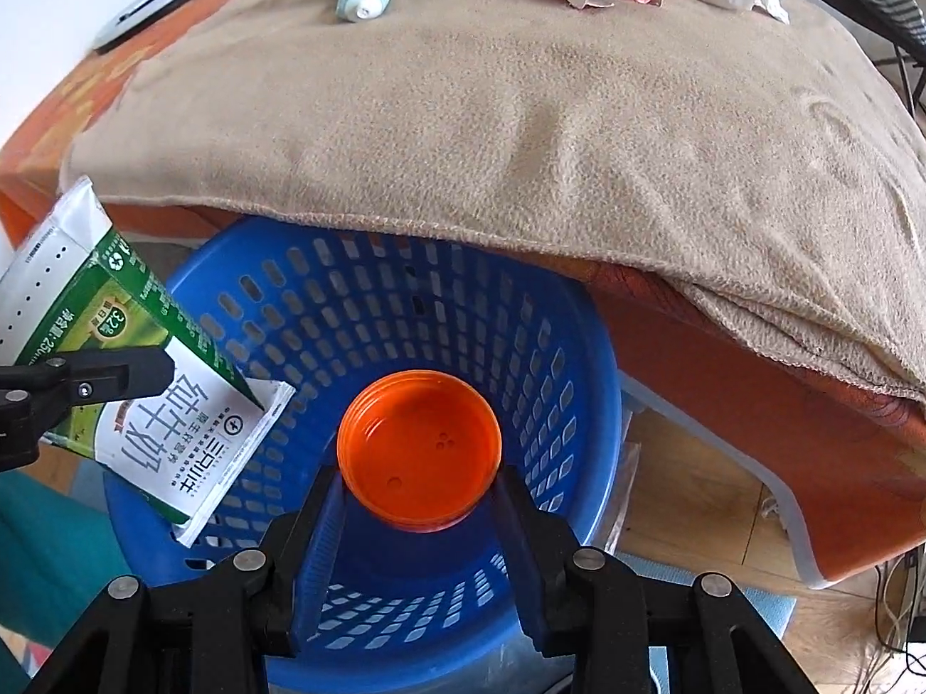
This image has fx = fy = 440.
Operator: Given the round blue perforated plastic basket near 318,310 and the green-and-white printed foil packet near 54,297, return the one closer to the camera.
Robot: That's the green-and-white printed foil packet.
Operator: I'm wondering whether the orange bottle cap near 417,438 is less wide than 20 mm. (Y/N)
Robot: N
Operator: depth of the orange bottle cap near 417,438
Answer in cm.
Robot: 13.5 cm.
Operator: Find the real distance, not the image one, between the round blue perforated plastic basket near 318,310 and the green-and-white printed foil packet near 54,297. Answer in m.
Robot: approx 0.212 m
